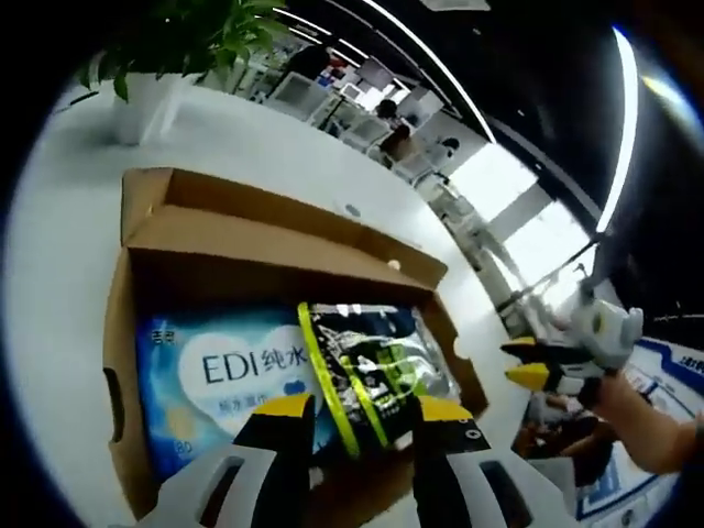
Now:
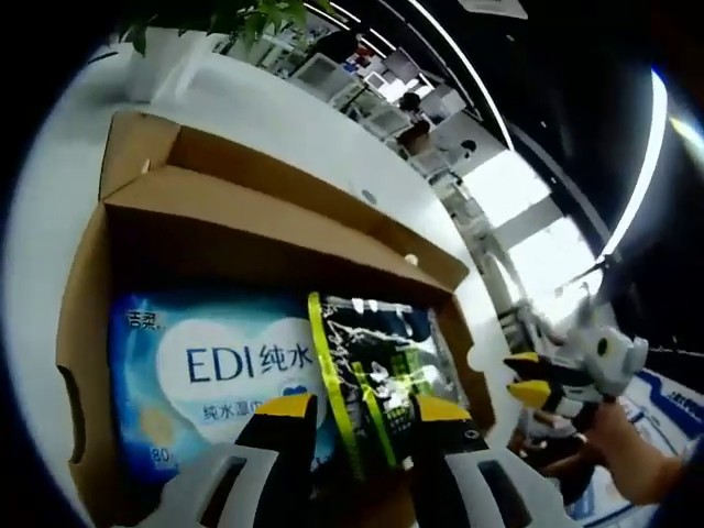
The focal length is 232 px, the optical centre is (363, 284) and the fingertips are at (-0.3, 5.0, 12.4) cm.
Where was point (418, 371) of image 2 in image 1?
[404, 361]
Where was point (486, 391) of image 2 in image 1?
[475, 375]
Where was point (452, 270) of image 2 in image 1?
[432, 269]
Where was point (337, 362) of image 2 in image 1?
[327, 358]
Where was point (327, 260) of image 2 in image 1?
[308, 274]
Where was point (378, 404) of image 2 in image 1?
[367, 391]
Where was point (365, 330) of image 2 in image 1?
[351, 332]
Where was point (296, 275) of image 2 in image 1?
[289, 290]
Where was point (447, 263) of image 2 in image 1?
[427, 264]
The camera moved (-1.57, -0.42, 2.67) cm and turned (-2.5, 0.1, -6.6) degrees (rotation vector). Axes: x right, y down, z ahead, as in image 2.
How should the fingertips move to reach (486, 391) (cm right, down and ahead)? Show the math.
Same point in image 1: (475, 375)
Lens distortion: too large to triangulate
Depth by eye ≈ 19.6 cm
Right of the camera ≈ 12.7 cm
Down from the camera ≈ 11.0 cm
From the fingertips = (right, down, depth) - fingertips = (12.7, 11.0, 19.6) - (-0.3, 5.0, 12.4) = (13.0, 6.0, 7.2) cm
Would the fingertips close on that exact spot? no
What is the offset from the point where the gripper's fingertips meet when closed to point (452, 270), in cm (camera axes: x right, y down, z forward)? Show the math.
Same point in image 1: (432, 269)
Lens distortion: too large to triangulate
Depth by eye ≈ 25.9 cm
Right of the camera ≈ 10.5 cm
Down from the camera ≈ -1.7 cm
From the fingertips = (right, down, depth) - fingertips = (10.5, -1.7, 25.9) - (-0.3, 5.0, 12.4) = (10.8, -6.7, 13.5) cm
Would the fingertips close on that exact spot? no
